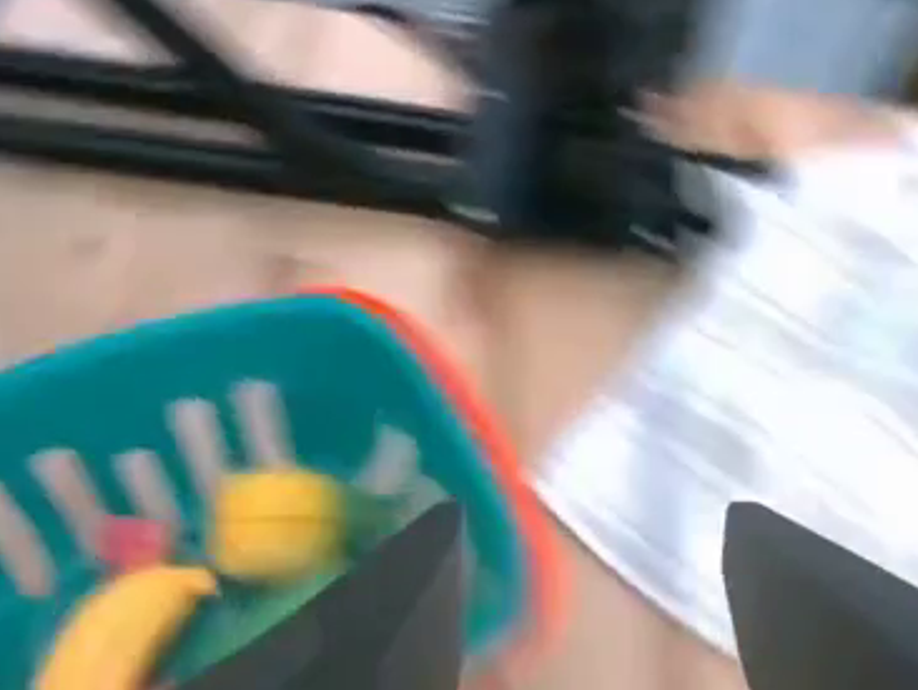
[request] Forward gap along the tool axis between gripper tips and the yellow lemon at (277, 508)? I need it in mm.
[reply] roughly 194 mm
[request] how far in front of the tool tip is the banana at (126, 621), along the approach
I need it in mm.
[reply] roughly 154 mm
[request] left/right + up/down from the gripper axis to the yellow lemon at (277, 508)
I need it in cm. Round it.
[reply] 11 cm to the left, 10 cm down
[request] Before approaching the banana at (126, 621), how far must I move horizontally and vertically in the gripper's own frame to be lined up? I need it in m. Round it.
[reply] 0.16 m to the left, 0.13 m down
